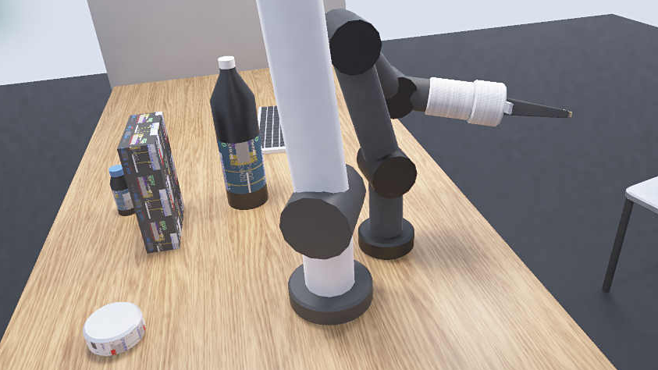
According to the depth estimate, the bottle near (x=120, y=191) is 1072 millimeters from the camera.
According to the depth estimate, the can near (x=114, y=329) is 766 millimeters from the camera.
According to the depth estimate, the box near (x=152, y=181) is 912 millimeters from the camera.
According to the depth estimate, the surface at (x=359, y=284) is 820 millimeters from the camera.
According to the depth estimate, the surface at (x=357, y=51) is 729 millimeters from the camera.
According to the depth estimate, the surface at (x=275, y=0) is 588 millimeters from the camera.
